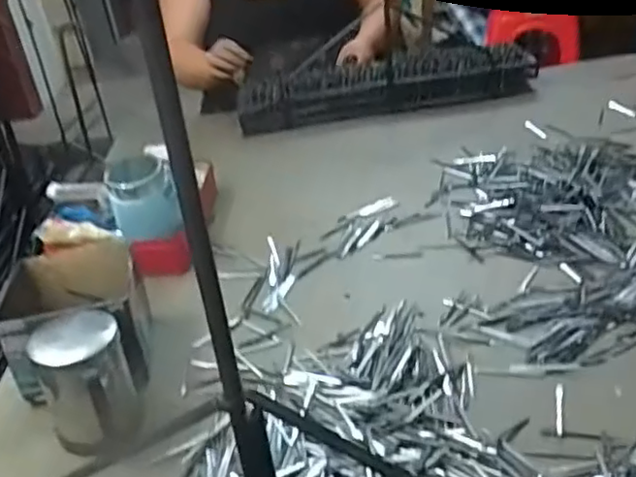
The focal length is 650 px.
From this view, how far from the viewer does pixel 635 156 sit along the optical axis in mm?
872

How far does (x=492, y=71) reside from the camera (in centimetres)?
107.1

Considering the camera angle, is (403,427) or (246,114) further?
(246,114)

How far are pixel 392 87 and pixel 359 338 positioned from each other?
54.0 cm

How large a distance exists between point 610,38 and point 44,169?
1401 mm

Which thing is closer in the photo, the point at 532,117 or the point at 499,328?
the point at 499,328

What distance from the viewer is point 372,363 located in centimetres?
65.0

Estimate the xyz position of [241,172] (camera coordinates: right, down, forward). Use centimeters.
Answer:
(-12.1, -10.5, 102.3)

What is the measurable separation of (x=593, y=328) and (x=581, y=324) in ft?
0.041

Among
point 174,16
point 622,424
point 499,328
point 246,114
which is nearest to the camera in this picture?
point 622,424

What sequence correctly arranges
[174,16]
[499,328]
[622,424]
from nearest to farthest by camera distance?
[622,424], [499,328], [174,16]

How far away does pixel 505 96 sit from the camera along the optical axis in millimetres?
1080

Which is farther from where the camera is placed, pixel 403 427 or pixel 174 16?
pixel 174 16

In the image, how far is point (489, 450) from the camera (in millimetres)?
555

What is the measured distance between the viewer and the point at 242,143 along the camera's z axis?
3.617 ft

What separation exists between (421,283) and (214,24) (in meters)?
0.987

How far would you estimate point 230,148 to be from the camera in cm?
109.6

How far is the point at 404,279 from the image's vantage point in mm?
769

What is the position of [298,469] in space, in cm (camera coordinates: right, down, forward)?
(-1.7, 19.9, 55.6)

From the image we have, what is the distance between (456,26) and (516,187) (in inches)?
42.20

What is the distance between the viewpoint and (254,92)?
1.090 m

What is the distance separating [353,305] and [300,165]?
0.328m

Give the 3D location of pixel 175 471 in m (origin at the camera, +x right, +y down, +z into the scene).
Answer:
(-0.128, 0.209, 0.580)
